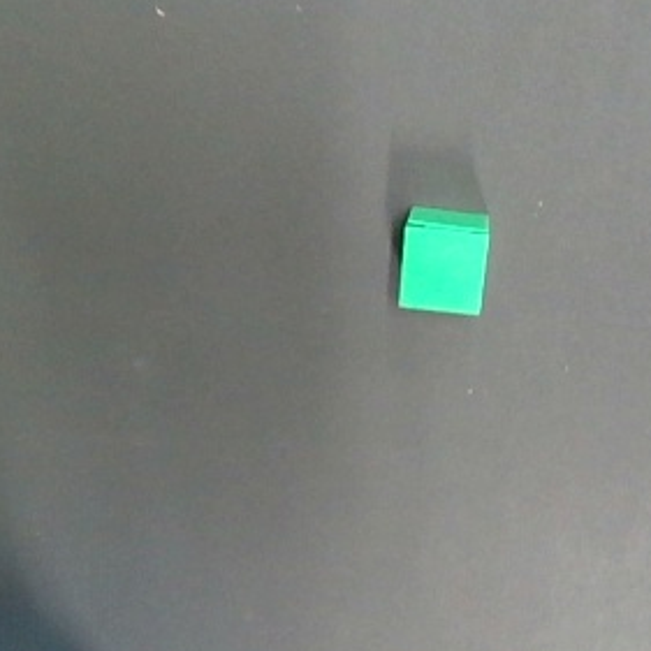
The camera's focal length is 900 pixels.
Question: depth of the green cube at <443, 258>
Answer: 15.0 in

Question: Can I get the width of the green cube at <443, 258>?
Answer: 1.4 in

